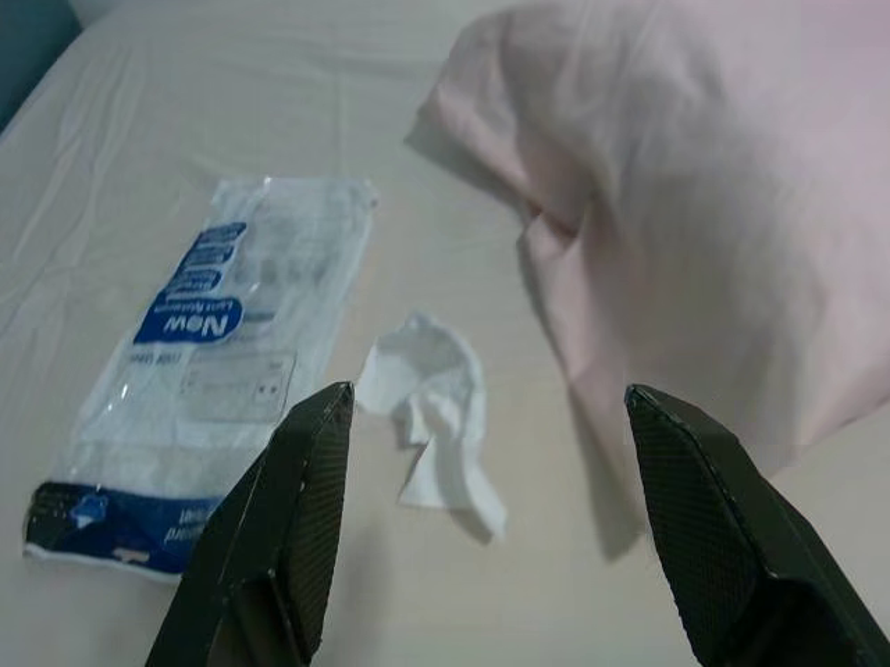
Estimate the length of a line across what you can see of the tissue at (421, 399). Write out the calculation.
Physical size ≈ 11.4 cm
Edges: (408, 320), (440, 509)
Apparent size = sqrt((440 - 408)^2 + (509 - 320)^2) = 192 px
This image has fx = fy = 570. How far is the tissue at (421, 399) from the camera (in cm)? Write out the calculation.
Depth = focal length * physical size / apparent size = 570 * 11.4 / 192 = 33.8 cm
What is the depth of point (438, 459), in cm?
33.2
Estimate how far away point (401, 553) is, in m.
0.313
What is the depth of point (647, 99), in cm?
33.0
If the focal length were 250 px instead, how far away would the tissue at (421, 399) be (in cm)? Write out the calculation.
Depth = focal length * physical size / apparent size = 250 * 11.4 / 192 = 14.8 cm
